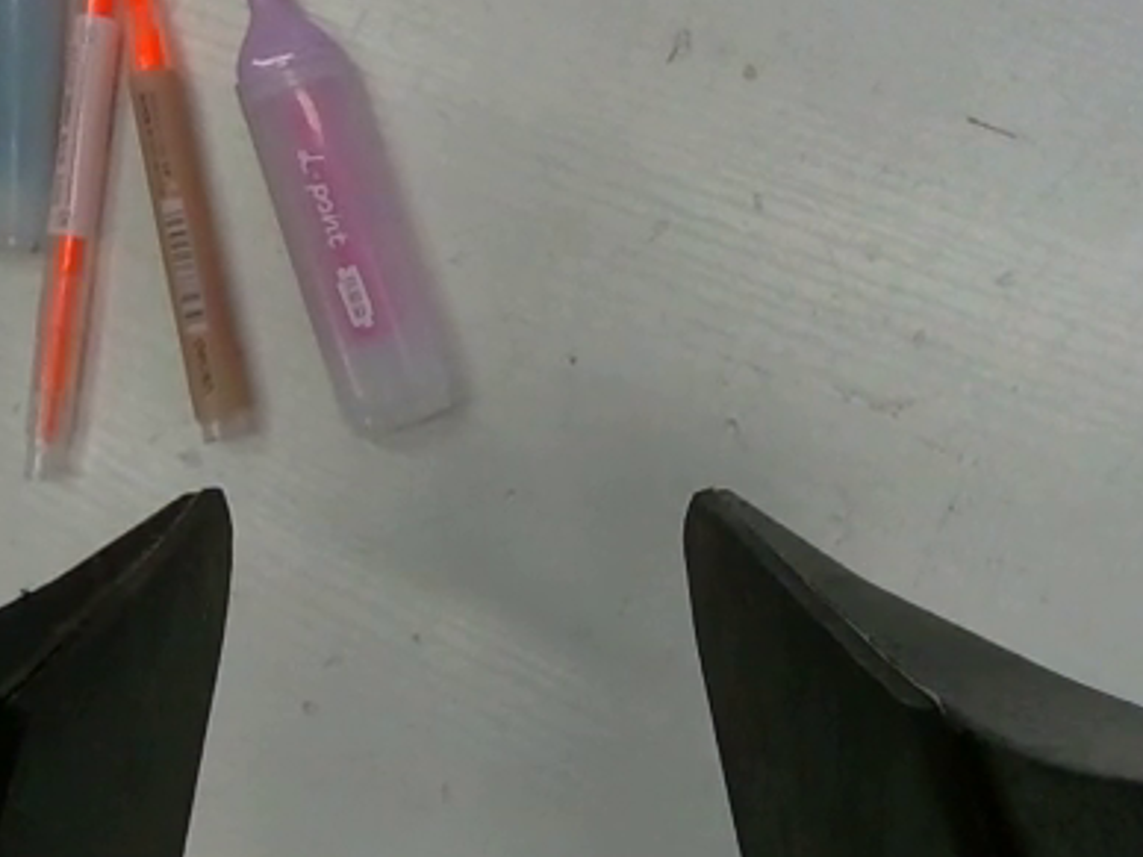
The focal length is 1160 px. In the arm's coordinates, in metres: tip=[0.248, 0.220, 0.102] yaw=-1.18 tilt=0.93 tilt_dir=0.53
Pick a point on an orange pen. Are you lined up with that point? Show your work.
Orange pen: at (92, 75)
Spot straight below the gripper: (540, 435)
Offset right in the picture ≈ -0.097 m
Offset up in the picture ≈ 0.078 m
Picture right, in the arm's axes = (cos(yaw), sin(yaw)) = (cos(-1.18), sin(-1.18)) = (0.381, -0.925)
Picture up, in the arm's axes = (-sin(yaw), cos(yaw)) = (0.925, 0.381)
Move = offset right * picture right + offset up * picture up = -0.097 * (0.381, -0.925) + 0.078 * (0.925, 0.381) = (0.035, 0.119) m
Goal = tip + move = (0.248, 0.220) + (0.035, 0.119) = (0.283, 0.339) m
Length of the move = sqrt(0.035^2 + 0.119^2) = 0.124 m
Lined up (within 0.02 m)? 0.124 >= 0.02, so no
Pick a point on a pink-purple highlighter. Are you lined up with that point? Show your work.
Pink-purple highlighter: at (346, 231)
Spot straight below the gripper: (540, 435)
Offset right in the picture ≈ -0.038 m
Offset up in the picture ≈ 0.042 m
Picture right, in the arm's axes = (cos(yaw), sin(yaw)) = (cos(-1.18), sin(-1.18)) = (0.381, -0.925)
Picture up, in the arm's axes = (-sin(yaw), cos(yaw)) = (0.925, 0.381)
Move = offset right * picture right + offset up * picture up = -0.038 * (0.381, -0.925) + 0.042 * (0.925, 0.381) = (0.024, 0.051) m
Goal = tip + move = (0.248, 0.220) + (0.024, 0.051) = (0.272, 0.271) m
Length of the move = sqrt(0.024^2 + 0.051^2) = 0.056 m
Lined up (within 0.02 m)? 0.056 >= 0.02, so no
